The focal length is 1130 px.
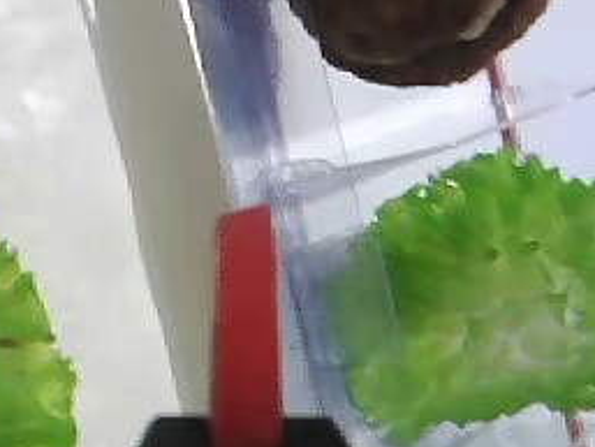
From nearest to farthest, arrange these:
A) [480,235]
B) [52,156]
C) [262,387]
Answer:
[262,387] < [52,156] < [480,235]

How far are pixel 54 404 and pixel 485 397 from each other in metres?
0.17

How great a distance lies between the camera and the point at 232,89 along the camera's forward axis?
34.4 cm

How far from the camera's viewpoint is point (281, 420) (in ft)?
0.37

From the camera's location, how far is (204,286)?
0.30 metres

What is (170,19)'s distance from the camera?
29.2cm

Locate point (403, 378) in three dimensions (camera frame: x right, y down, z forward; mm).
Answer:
(34, 50, 365)

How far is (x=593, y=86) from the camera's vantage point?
0.57m

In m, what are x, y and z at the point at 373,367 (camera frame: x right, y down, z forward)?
(0.024, 0.046, 0.362)

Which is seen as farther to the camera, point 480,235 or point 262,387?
point 480,235

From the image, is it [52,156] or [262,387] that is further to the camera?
[52,156]

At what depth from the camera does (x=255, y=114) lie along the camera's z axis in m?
0.35

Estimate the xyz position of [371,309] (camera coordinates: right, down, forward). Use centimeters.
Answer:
(2.3, 2.6, 35.0)

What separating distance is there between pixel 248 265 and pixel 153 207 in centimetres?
17.6

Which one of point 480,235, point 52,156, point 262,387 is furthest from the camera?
point 480,235

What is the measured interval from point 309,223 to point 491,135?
0.14 metres

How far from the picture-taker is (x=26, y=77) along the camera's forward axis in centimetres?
27.5

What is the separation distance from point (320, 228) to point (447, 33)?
8.5 centimetres

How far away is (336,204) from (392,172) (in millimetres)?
59

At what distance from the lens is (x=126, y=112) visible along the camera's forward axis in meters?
0.30

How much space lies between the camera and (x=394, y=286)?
14.01 inches
